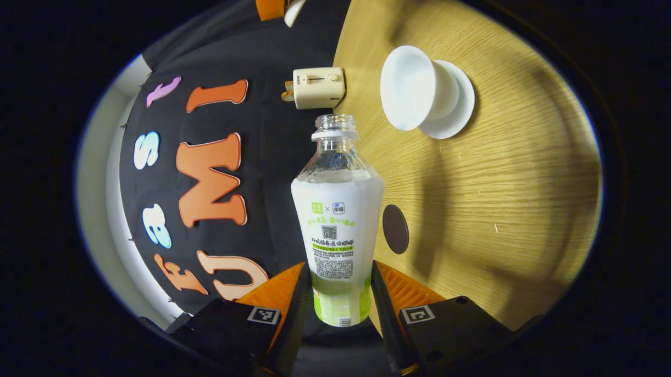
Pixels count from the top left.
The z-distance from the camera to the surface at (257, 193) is 58.8 centimeters.
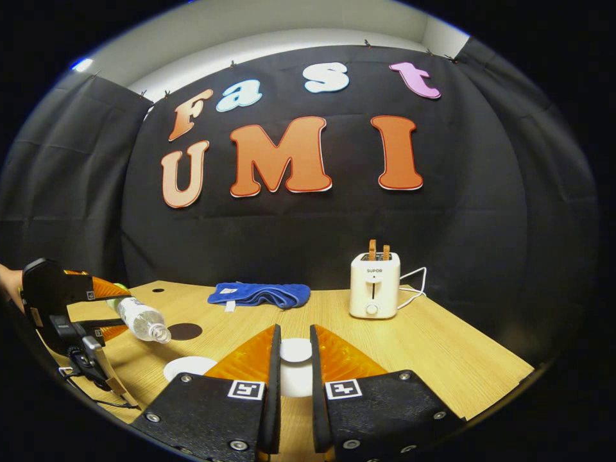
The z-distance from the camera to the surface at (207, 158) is 71.1 centimeters.
